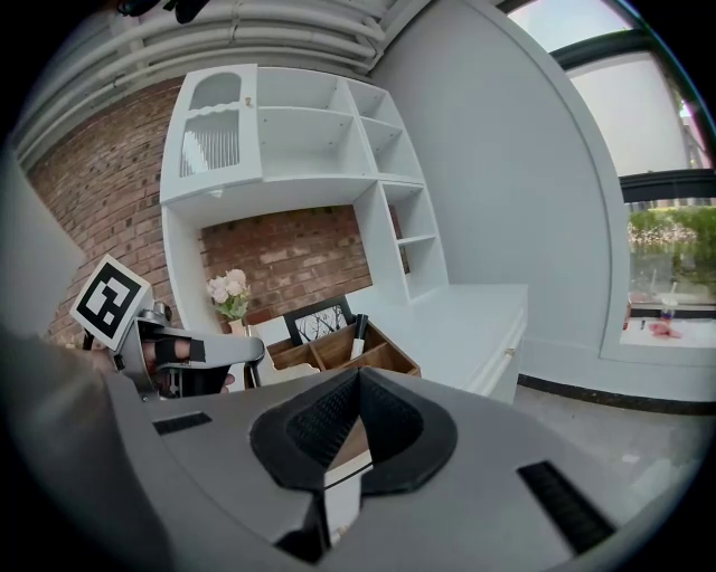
shallower of the point at (483, 360) and the point at (332, 167)	point at (483, 360)
the point at (399, 289) camera range (mm)	670
sensor-to-point at (322, 194) distance (mm)	617
the point at (255, 190) range from camera (mm)	430
depth to the point at (238, 280) (mm)	475
